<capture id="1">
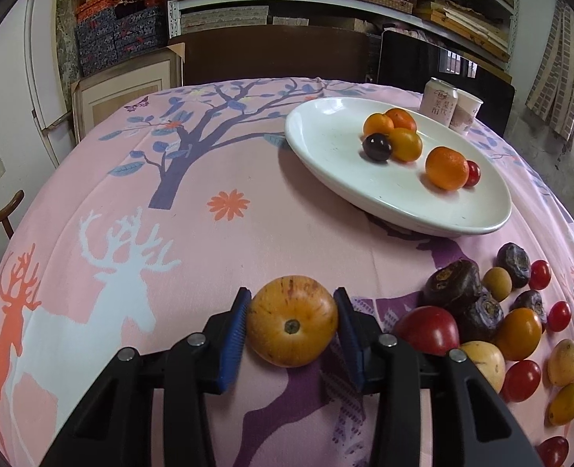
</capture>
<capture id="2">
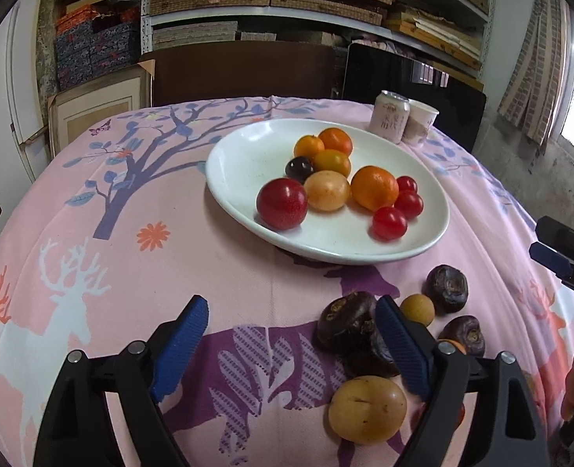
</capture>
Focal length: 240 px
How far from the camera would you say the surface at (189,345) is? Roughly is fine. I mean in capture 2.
9 cm
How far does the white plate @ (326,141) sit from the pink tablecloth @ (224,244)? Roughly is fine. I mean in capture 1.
16 cm
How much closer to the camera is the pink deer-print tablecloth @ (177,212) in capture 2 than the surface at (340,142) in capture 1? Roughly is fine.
4 cm
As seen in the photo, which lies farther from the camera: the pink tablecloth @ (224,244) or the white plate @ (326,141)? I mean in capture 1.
the white plate
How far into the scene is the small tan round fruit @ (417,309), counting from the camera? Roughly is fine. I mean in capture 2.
14 cm
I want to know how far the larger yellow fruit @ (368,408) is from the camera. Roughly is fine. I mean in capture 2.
9 cm
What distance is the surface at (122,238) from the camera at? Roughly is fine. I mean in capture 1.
15 cm
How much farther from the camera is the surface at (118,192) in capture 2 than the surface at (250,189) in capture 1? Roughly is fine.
3 cm
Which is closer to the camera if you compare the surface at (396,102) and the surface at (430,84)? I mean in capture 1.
the surface at (430,84)
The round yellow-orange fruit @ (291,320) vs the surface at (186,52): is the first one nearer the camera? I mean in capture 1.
yes
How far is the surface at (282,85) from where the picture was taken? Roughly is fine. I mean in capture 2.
94 cm
